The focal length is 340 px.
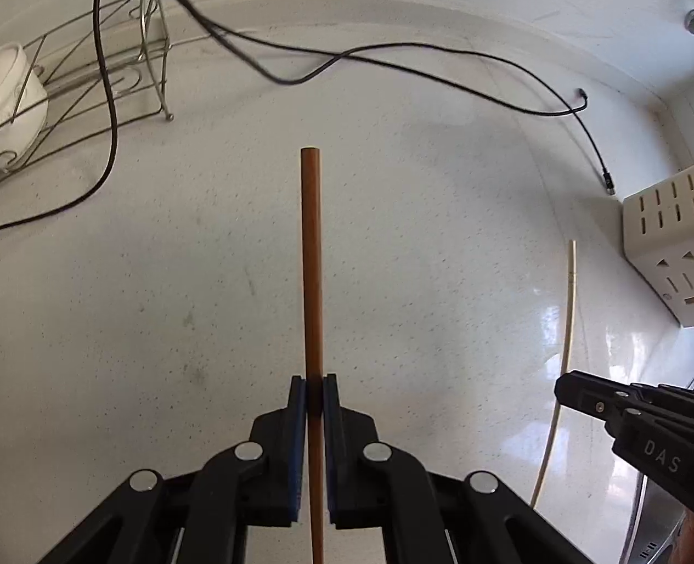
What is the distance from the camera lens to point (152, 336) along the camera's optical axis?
0.586 ft

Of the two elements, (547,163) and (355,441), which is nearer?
(355,441)

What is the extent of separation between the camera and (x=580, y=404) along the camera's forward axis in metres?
0.146

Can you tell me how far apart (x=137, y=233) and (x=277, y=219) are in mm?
93

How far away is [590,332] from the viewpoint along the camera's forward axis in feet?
0.797

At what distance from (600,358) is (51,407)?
44.7cm

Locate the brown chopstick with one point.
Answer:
(310, 289)

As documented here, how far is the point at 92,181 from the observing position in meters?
0.186

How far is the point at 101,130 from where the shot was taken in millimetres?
193

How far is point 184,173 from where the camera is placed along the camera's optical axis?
201mm

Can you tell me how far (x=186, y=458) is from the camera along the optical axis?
6.62 inches

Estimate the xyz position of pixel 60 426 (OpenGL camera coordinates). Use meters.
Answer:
(-0.194, -0.095, -0.151)

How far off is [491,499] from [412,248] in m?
0.178

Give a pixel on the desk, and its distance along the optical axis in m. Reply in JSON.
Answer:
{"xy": [158, 295], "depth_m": 0.184}

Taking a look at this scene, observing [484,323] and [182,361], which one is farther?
[484,323]

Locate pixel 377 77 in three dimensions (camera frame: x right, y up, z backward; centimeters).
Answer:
(2.8, 17.2, -24.6)

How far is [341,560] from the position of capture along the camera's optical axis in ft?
0.563

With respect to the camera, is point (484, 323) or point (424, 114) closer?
point (484, 323)

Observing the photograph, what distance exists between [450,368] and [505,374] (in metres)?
0.048
